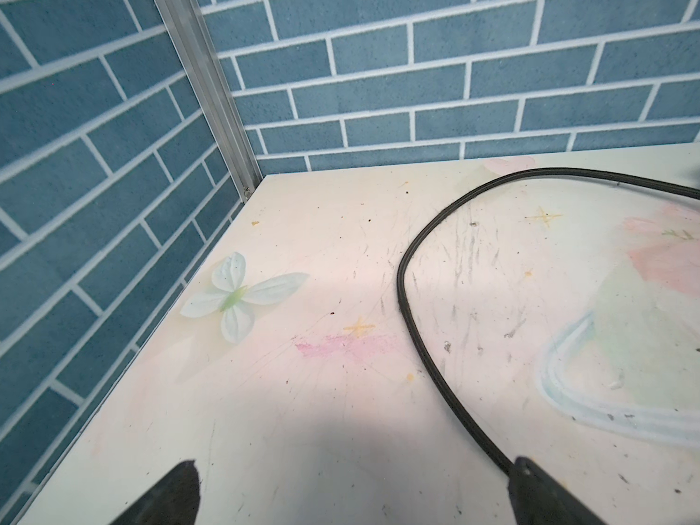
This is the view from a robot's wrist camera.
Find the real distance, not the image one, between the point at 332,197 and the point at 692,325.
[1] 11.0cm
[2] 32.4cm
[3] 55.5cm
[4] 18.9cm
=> [2]
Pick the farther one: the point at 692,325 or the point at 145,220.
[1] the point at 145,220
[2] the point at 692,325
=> [1]
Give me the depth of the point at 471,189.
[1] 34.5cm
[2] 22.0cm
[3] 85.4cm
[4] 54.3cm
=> [1]
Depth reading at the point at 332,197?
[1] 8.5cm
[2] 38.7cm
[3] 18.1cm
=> [2]
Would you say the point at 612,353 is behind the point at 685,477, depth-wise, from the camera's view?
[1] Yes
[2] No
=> [1]
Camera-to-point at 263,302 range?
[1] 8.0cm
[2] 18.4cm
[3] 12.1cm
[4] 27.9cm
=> [4]
